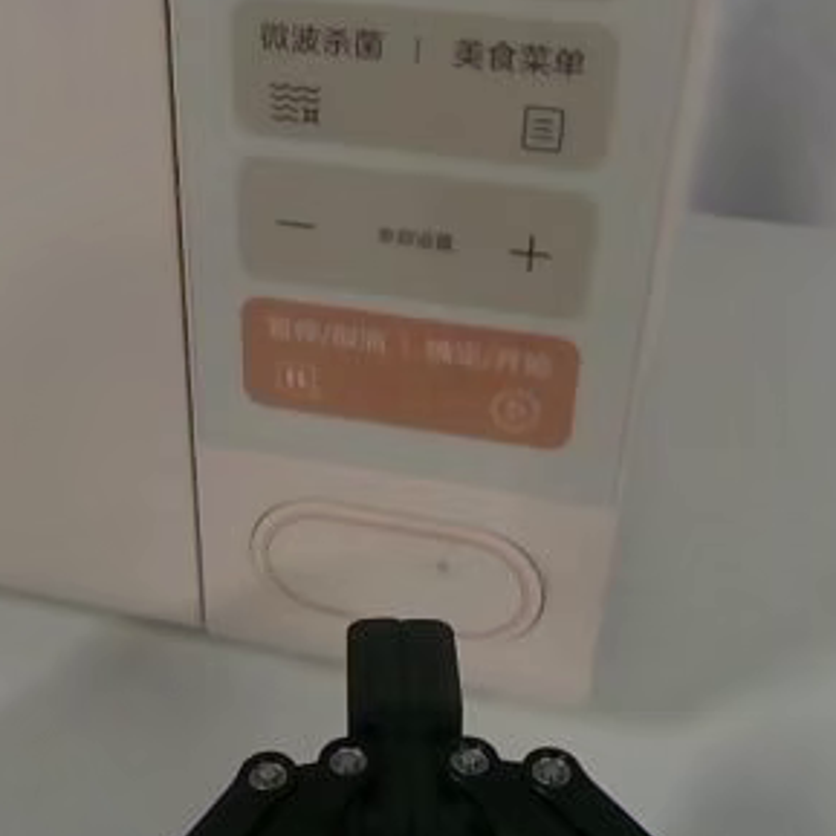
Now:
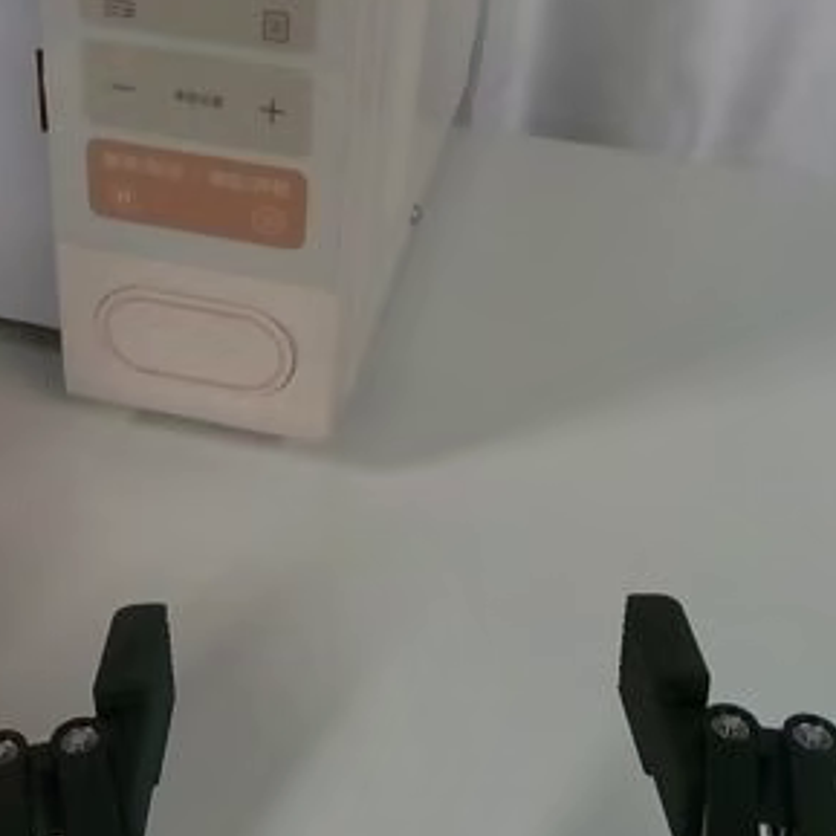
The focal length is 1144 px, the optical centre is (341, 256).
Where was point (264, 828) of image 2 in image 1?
out of view
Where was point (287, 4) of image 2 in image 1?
[563, 94]
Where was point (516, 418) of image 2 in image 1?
[815, 631]
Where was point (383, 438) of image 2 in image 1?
[642, 674]
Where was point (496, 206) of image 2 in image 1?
[703, 314]
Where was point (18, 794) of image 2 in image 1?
on the gripper
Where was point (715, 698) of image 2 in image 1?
out of view
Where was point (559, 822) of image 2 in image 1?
out of view
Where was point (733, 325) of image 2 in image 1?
out of view
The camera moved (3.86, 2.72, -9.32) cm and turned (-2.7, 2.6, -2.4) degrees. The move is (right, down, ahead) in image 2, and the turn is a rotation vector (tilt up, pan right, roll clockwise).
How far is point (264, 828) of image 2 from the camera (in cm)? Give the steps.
In image 1: out of view, so can't triangulate
Estimated depth ≈ 24.0 cm
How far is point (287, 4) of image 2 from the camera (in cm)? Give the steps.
In image 1: (563, 94)
Lens distortion: small
With the camera's turn undone = (563, 94) rotated by (2.7, -2.6, 2.4) degrees = (519, 48)
Shift in x = 519 - 287 = 232 px
Pixels from centre = 519 - 341 = 178 px
Depth = (focal length × move right - pixels from centre × move ahead) / shift = (1144 × 3.86 - 178 × (-9.32)) / 232 = (4415.84 - (-1658.96)) / 232 = 6074.8 / 232 = 26.2 cm
